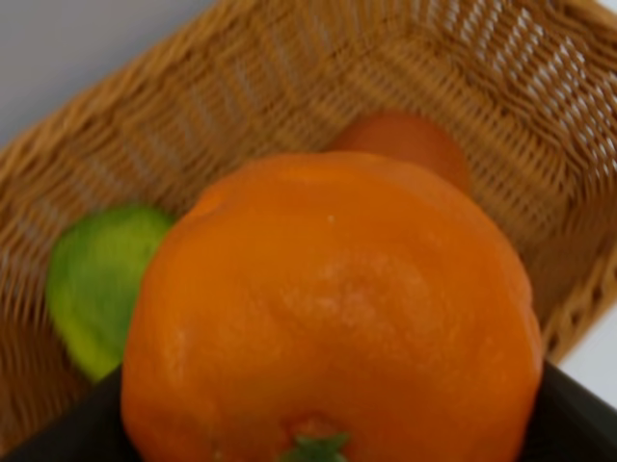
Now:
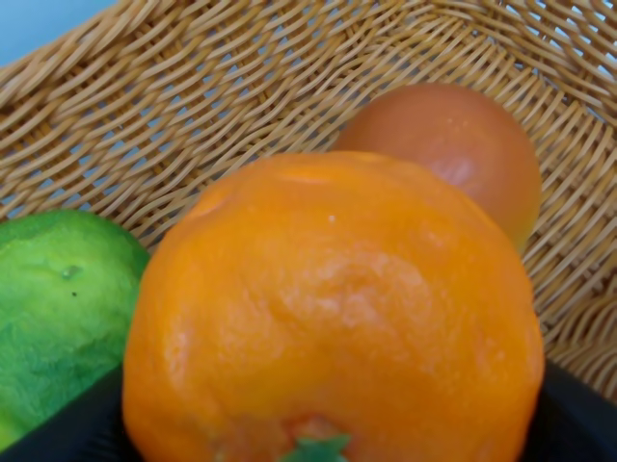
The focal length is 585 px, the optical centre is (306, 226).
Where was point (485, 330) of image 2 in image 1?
moved
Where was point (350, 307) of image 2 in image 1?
moved
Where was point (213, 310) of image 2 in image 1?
moved
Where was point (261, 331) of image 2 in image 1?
moved
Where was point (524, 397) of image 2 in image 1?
moved
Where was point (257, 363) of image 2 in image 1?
moved
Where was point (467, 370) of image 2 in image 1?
moved
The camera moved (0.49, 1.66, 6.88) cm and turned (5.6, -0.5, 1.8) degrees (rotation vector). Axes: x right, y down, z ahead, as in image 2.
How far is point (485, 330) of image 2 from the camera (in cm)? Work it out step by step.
Same point in image 1: it moved, so can't triangulate
Depth by eye: about 8.2 cm
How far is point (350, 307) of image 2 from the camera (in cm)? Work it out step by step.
Same point in image 1: it moved, so can't triangulate
Depth by eye: about 7.7 cm
